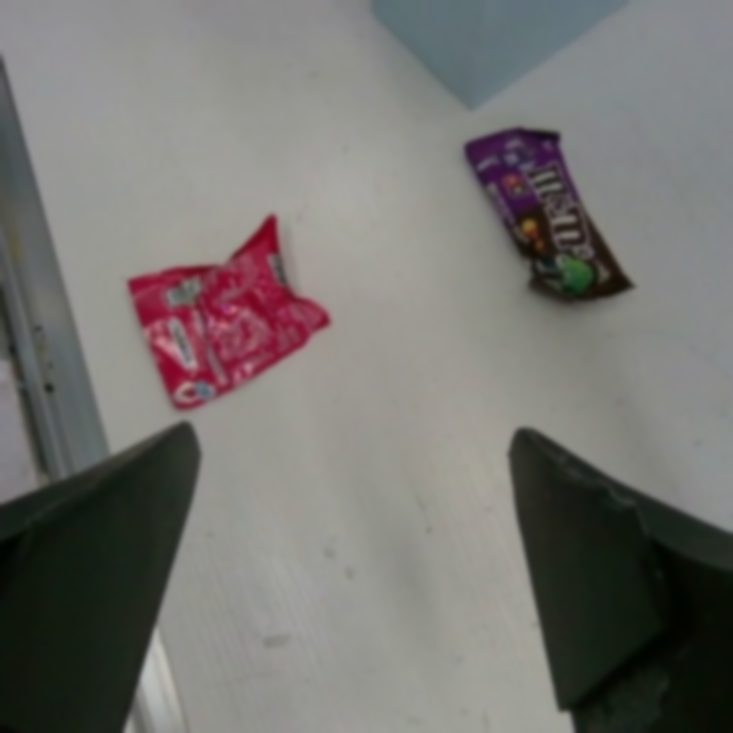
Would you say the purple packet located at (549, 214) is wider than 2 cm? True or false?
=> true
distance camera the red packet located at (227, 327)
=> 35.2 cm
